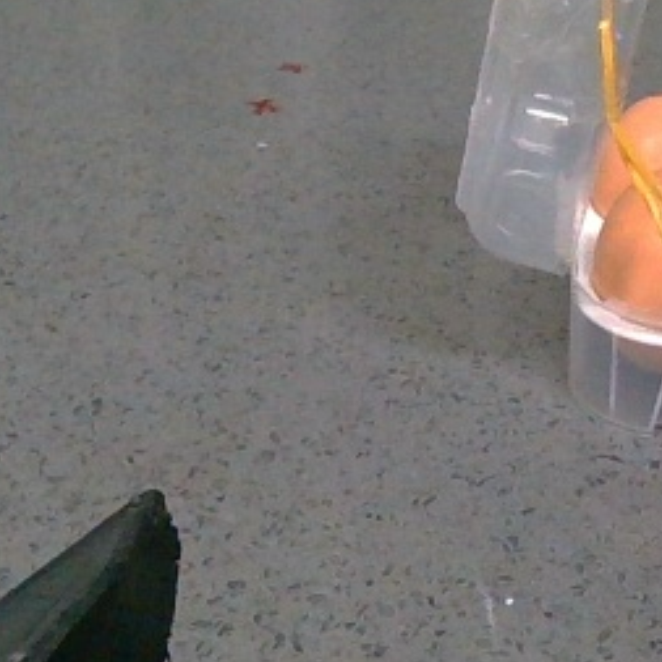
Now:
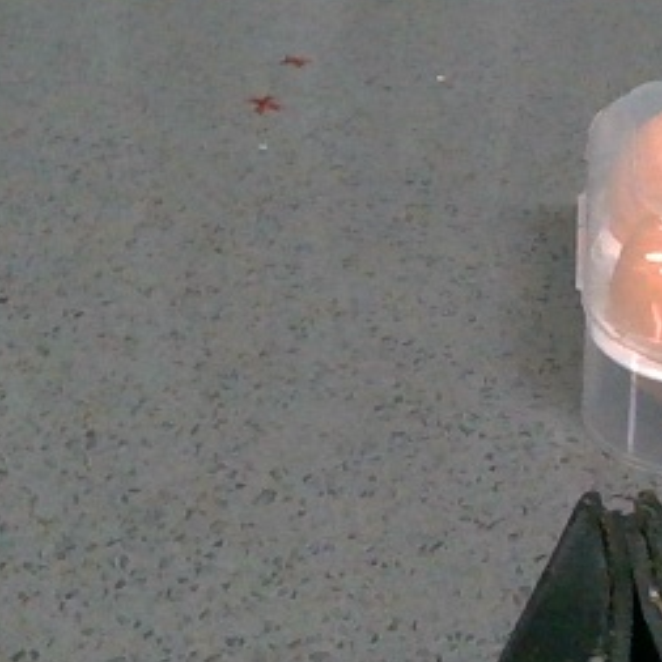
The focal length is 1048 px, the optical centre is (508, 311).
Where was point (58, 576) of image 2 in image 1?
[67, 528]
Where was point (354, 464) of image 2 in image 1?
[350, 428]
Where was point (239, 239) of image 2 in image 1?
[239, 227]
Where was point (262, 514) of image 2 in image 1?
[262, 472]
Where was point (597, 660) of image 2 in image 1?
on the gripper
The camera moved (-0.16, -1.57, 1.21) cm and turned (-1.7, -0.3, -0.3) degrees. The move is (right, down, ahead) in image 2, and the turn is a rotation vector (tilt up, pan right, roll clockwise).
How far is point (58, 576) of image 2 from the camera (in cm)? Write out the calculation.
Same point in image 1: (67, 528)
Lens distortion: small
With the camera's turn undone = (67, 528) rotated by (1.7, 0.3, 0.3) degrees = (75, 493)
Shift in y = 493 - 576 = -83 px
Pixels from centre = 493 - 311 = 182 px
Depth = (focal length * move down - pixels from centre * move ahead) / shift = (1048 * (-1.57) - 182 * 1.21) / (-83) = (-1645.36 - 220.22) / (-83) = -1865.58 / (-83) = 22.5 cm
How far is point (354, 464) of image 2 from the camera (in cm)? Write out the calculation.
Same point in image 1: (350, 428)
Lens distortion: small
With the camera's turn undone = (350, 428) rotated by (1.7, 0.3, 0.3) degrees = (356, 396)
Shift in y = 396 - 464 = -68 px
Pixels from centre = 396 - 311 = 85 px
Depth = (focal length * move down - pixels from centre * move ahead) / shift = (1048 * (-1.57) - 85 * 1.21) / (-68) = (-1645.36 - 102.85) / (-68) = -1748.21 / (-68) = 25.7 cm
